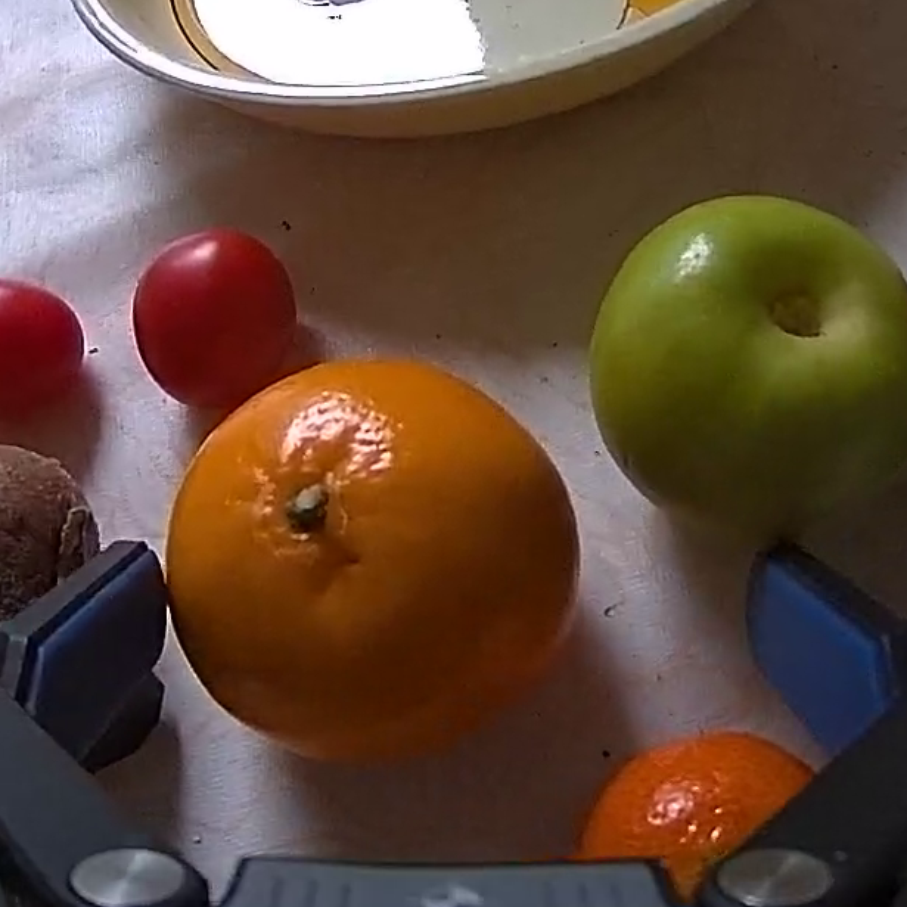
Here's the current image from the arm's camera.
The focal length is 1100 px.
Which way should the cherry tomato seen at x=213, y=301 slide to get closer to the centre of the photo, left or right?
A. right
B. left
A

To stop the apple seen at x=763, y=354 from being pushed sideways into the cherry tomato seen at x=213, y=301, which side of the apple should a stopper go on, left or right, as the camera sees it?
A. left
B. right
A

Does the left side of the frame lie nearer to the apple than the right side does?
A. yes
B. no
B

